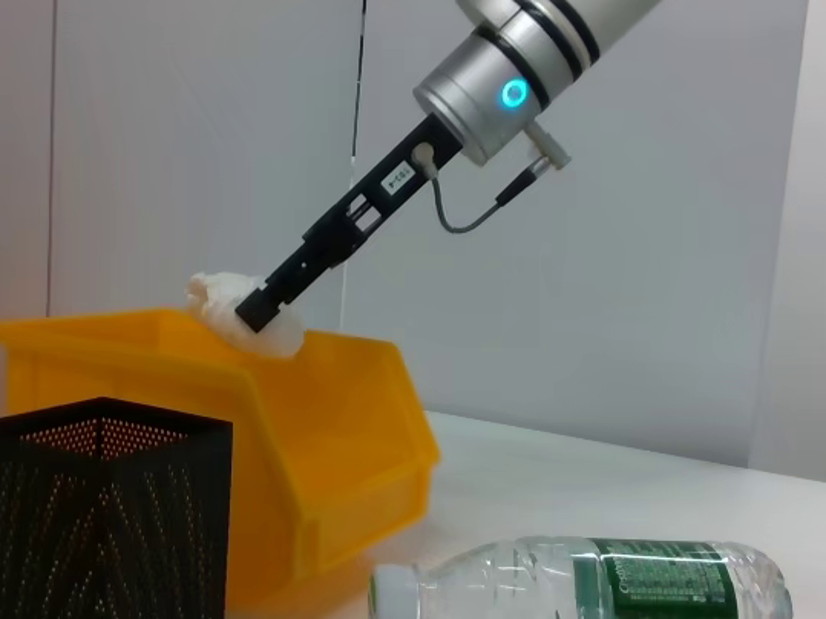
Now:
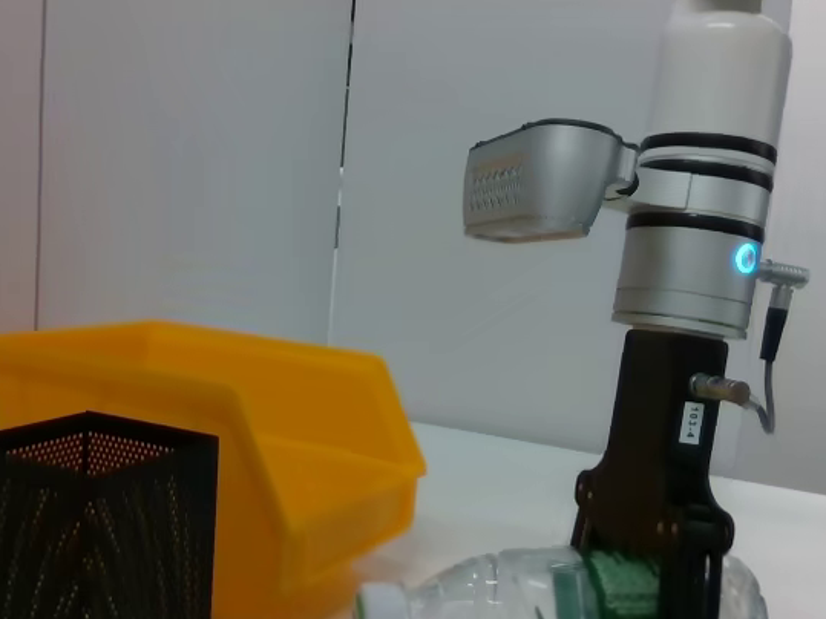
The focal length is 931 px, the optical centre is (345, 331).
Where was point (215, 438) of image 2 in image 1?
[229, 425]
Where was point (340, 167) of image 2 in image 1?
[352, 156]
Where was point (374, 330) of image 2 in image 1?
[387, 318]
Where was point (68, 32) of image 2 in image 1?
[78, 18]
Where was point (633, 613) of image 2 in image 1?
[648, 599]
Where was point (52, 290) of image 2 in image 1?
[65, 277]
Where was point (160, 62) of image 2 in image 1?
[171, 48]
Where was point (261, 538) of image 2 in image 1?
[275, 524]
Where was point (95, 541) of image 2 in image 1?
[109, 526]
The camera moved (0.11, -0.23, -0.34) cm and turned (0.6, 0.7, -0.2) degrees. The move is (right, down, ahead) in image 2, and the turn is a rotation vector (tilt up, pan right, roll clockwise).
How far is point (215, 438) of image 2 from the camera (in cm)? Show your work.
Same point in image 1: (229, 425)
Lens distortion: small
Corrected for the turn = (229, 425) rotated by (-0.6, -0.7, 0.2) degrees = (217, 435)
Parallax in y = 435 - 438 = -3 px, too small to triangulate
Depth by eye ≈ 36.8 cm
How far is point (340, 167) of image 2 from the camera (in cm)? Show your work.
Same point in image 1: (352, 156)
Lens distortion: small
Corrected for the turn = (352, 156) rotated by (-0.6, -0.7, 0.2) degrees = (341, 166)
Parallax in x = 341 - 340 = 1 px, too small to triangulate
Depth by eye ≈ 95.9 cm
